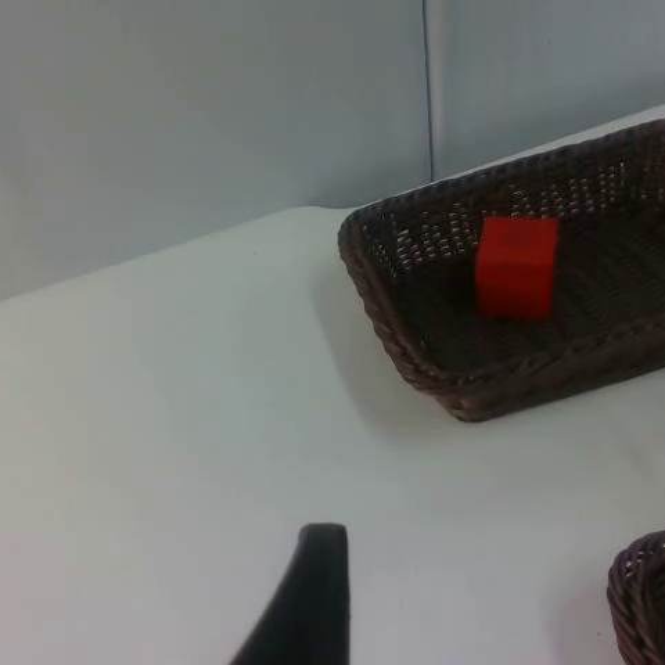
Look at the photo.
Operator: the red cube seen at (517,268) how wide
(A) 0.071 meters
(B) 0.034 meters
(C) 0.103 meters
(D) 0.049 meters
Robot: D
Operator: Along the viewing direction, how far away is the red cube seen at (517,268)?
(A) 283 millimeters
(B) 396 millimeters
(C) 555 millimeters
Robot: C
